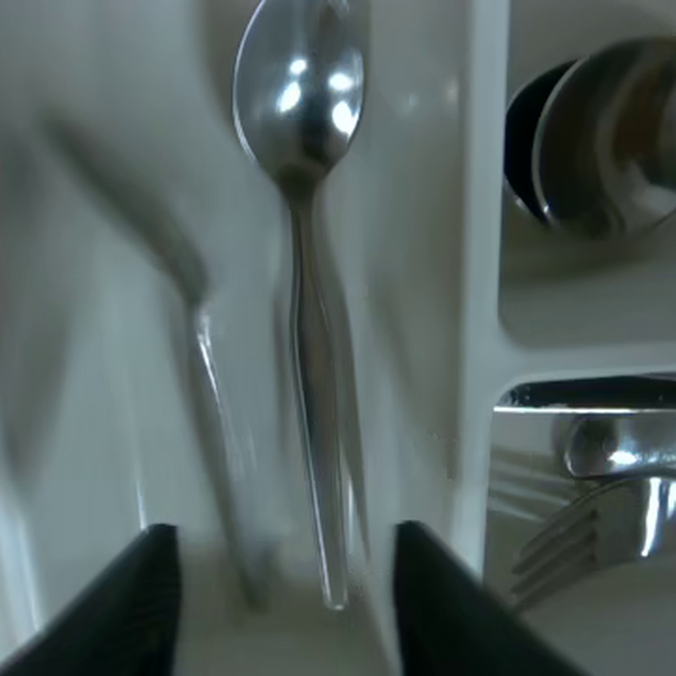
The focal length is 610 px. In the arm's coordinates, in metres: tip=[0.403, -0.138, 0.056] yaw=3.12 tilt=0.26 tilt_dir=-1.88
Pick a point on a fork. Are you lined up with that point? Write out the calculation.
Fork: pixel (641, 517)
Where the gripper would land: (269, 424)
Offset right in the picture ≈ 0.104 m
Offset up in the picture ≈ -0.029 m
Picture right, in the arm's axes = (cos(yaw), sin(yaw)) = (cos(3.12), sin(3.12)) = (-1.000, 0.022)
Picture up, in the arm's axes = (-sin(yaw), cos(yaw)) = (-0.022, -1.000)
Move = offset right · picture right + offset up · picture up = 0.104 · (-1.000, 0.022) + (-0.029) · (-0.022, -1.000) = (-0.103, 0.031) m
New position = tip + move = (0.403, -0.138) + (-0.103, 0.031) = (0.300, -0.107) m
Distance to move = √((-0.103)² + 0.031²) = 0.108 m
Lined up (within 0.02 m)? 0.108 ≥ 0.02, so no
